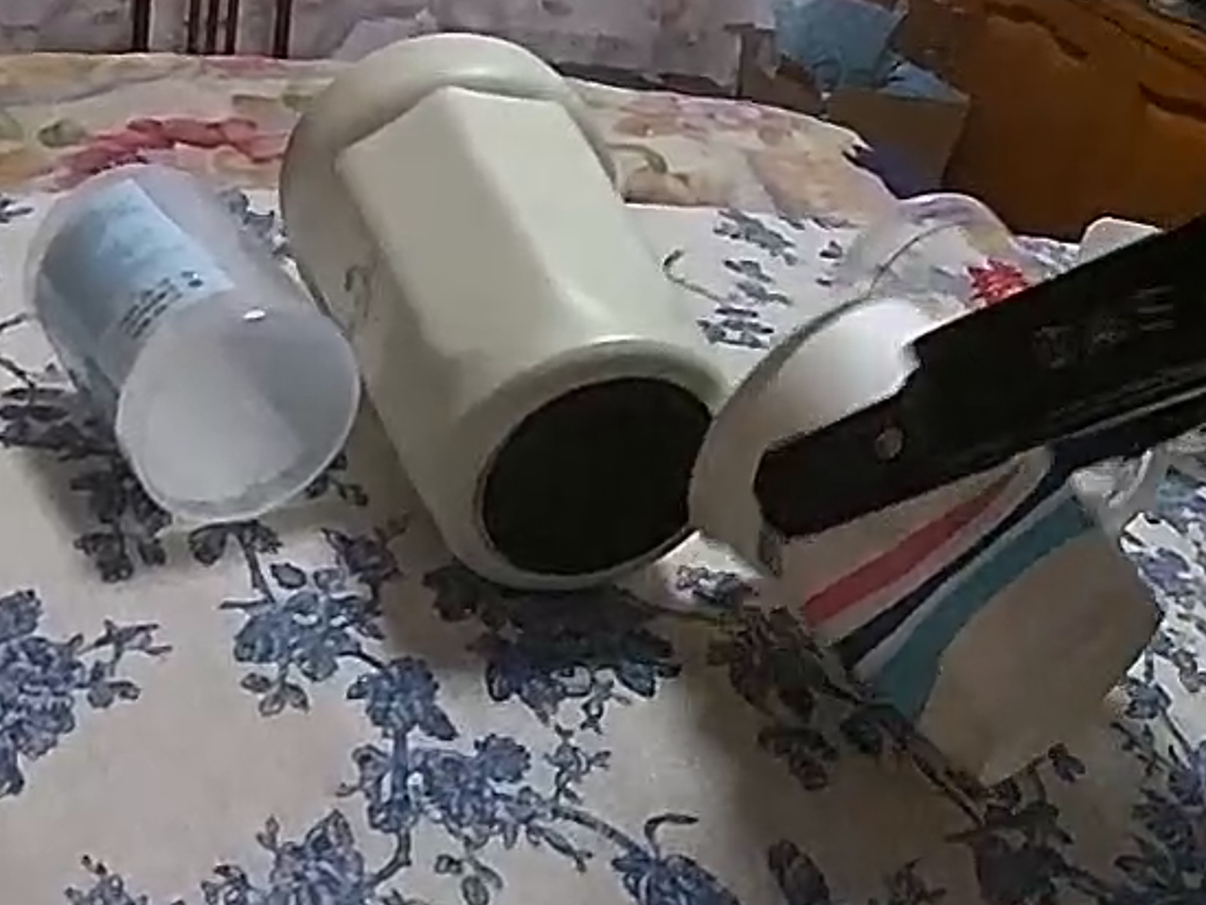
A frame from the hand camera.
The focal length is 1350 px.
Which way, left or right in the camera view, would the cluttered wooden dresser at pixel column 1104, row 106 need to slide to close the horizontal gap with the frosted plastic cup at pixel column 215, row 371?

left

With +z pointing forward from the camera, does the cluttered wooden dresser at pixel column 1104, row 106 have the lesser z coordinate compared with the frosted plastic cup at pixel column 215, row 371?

no

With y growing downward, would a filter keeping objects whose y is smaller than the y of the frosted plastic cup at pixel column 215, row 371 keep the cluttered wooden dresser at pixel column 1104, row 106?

yes

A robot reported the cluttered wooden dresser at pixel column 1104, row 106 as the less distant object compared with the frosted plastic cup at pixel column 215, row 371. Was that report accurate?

no

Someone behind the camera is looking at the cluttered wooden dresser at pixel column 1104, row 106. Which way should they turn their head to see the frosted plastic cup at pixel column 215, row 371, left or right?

left

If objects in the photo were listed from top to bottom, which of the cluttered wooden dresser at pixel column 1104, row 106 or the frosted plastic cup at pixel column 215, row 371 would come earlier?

the cluttered wooden dresser

